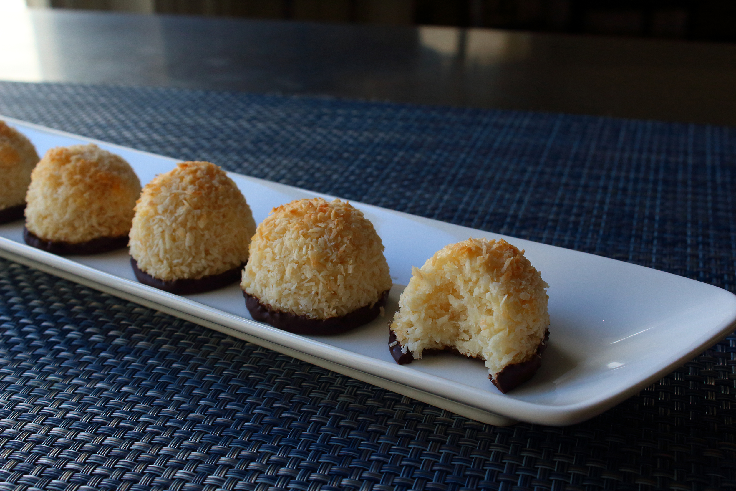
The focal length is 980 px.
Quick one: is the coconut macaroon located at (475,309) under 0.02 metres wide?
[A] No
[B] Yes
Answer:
A
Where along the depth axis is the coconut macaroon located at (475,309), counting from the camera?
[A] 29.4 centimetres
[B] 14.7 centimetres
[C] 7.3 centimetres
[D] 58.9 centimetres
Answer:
A
